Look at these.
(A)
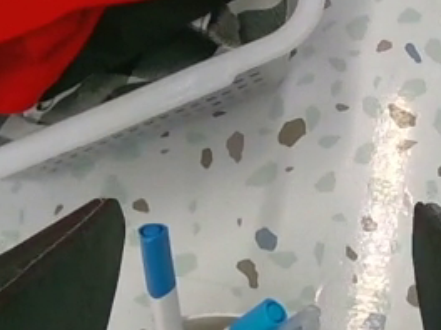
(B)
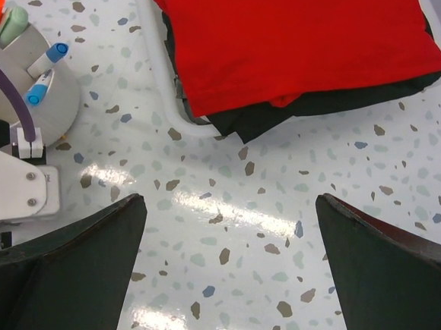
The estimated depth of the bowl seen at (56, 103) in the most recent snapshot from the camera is 13.3 inches.
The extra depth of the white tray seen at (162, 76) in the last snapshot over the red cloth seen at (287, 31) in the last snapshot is 1.7 inches.
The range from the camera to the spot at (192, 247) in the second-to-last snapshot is 16.4 inches.
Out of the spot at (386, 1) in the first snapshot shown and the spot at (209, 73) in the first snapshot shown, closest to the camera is the spot at (209, 73) in the first snapshot shown.
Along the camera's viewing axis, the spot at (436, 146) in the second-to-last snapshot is 15.3 inches out.
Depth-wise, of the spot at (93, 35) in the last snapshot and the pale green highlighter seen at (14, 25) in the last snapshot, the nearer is the pale green highlighter seen at (14, 25) in the last snapshot.
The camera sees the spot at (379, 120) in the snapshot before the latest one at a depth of 15.9 inches.
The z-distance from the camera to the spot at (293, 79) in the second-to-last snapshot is 17.0 inches.
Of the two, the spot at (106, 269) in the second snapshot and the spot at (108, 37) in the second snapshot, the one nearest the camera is the spot at (106, 269) in the second snapshot.
